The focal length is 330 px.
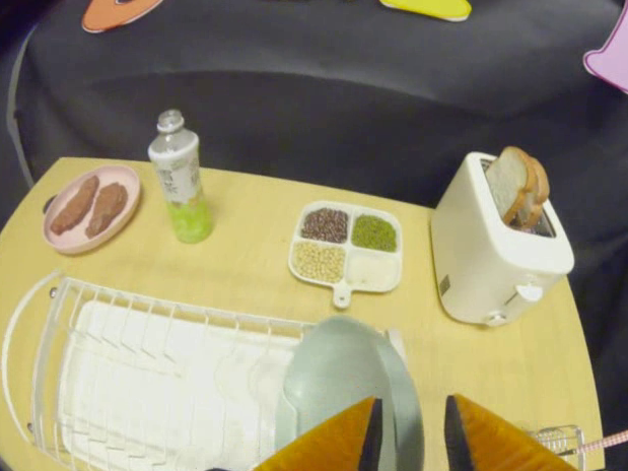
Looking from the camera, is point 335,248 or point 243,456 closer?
point 243,456

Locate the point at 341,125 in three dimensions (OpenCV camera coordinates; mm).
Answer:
(38, -234, 577)

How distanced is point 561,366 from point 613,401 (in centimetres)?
43.0

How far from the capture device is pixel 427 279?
492 millimetres

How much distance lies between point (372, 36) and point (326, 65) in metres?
0.097

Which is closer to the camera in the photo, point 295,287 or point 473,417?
point 473,417

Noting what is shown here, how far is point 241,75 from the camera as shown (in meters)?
0.522

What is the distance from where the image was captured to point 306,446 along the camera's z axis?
0.322 ft

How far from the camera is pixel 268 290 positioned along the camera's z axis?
0.443 metres

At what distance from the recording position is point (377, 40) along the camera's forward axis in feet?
1.433

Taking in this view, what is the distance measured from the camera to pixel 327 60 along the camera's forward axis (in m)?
0.481

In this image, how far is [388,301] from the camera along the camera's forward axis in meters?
0.452

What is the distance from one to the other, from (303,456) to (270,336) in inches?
12.12

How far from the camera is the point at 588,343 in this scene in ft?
2.075

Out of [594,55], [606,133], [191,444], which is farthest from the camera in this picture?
[606,133]

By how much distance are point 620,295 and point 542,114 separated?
2.024 feet

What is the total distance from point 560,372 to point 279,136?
700mm

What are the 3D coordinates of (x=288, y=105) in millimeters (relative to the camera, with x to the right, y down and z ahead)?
(-64, -273, 561)

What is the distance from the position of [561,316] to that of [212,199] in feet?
2.235

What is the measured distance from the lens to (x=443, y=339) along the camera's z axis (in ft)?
1.355

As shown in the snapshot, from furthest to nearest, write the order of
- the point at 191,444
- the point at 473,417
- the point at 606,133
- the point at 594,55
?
1. the point at 606,133
2. the point at 594,55
3. the point at 191,444
4. the point at 473,417

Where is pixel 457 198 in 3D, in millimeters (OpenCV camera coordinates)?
(205, -67, 445)
